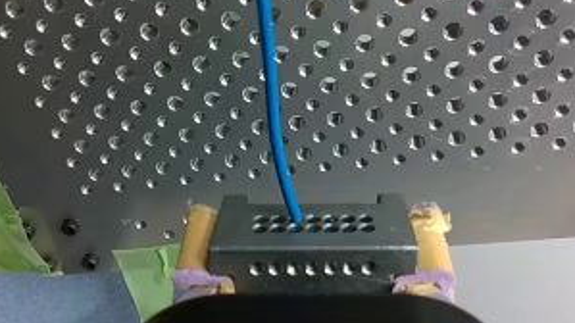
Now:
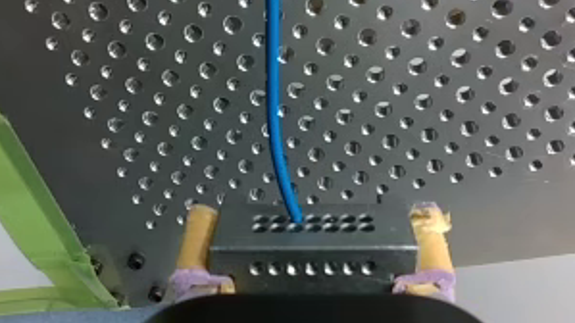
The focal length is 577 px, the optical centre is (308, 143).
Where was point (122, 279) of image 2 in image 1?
[55, 245]
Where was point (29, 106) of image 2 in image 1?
out of view
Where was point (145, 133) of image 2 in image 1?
[81, 94]
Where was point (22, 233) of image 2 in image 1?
out of view
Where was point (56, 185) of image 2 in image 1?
out of view
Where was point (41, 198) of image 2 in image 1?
out of view
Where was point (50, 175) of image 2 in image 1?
out of view
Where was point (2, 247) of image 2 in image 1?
out of view
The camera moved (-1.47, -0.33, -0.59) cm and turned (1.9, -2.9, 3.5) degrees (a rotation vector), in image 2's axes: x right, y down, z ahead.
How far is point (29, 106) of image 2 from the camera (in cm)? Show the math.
In image 1: out of view, so can't triangulate
Depth by eye ≈ 30.6 cm
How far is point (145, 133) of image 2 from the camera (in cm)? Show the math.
In image 1: (81, 94)
Lens distortion: small
With the camera's turn undone = (81, 94) rotated by (-1.9, 2.9, -3.5) degrees = (113, 127)
Shift in x = 113 - 145 = -32 px
Pixels from centre = 113 - 308 = -195 px
Depth = (focal length * move right - pixels from centre * move ahead) / shift = (577 * (-1.47) - (-195) * (-0.59)) / (-32) = (-848.19 - 115.05) / (-32) = -963.24 / (-32) = 30.1 cm
